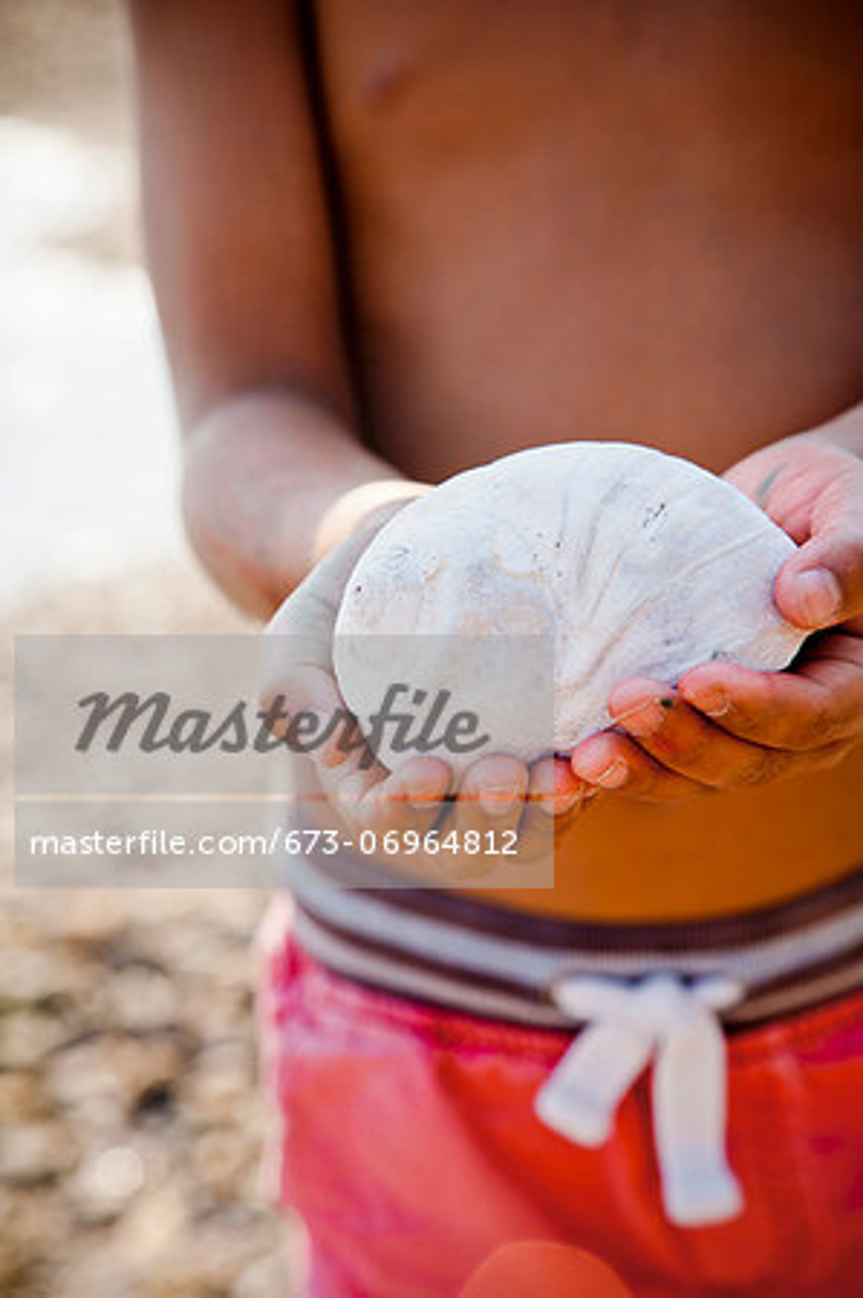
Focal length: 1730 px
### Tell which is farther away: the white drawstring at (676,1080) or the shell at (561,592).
The white drawstring.

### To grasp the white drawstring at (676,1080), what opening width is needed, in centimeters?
Just about 5.9 cm.

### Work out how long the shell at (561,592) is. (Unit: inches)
4.6 in end to end.

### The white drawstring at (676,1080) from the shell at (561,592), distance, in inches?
Close to 7.2 in.

